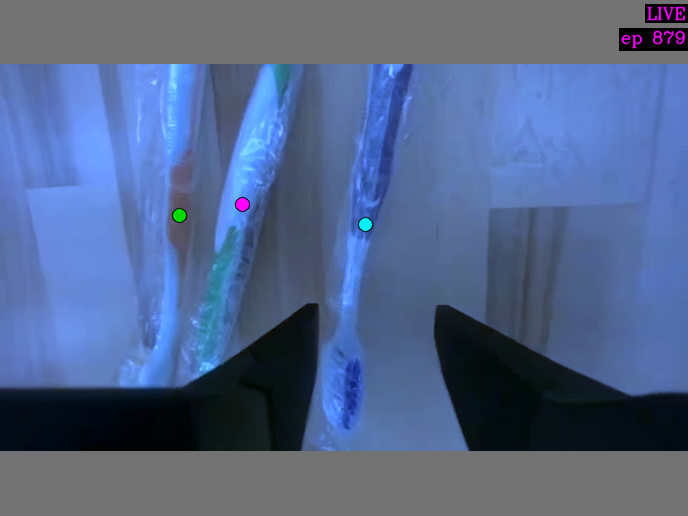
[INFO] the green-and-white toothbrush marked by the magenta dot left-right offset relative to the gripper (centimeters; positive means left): 4
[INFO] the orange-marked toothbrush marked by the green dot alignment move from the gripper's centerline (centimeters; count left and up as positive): [7, 3]
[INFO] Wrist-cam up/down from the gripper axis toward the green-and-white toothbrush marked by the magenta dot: up
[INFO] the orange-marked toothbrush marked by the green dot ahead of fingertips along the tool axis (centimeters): 3
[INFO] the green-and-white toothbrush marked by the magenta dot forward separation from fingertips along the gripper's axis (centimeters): 2
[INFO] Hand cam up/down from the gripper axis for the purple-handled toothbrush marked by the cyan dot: up
